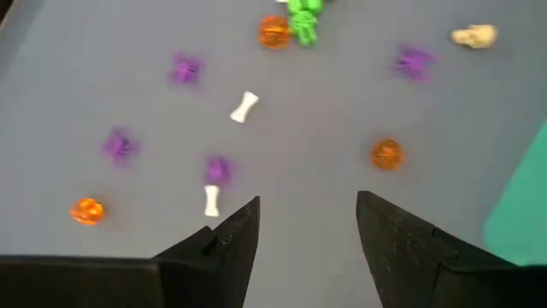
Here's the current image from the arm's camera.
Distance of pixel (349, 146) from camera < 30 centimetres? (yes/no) Yes.
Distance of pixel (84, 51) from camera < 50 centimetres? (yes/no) Yes.
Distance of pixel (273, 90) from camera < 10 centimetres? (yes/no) No.
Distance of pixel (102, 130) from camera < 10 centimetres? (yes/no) No.
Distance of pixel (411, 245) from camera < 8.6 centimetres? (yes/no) Yes.
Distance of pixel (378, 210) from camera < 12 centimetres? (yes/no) Yes.
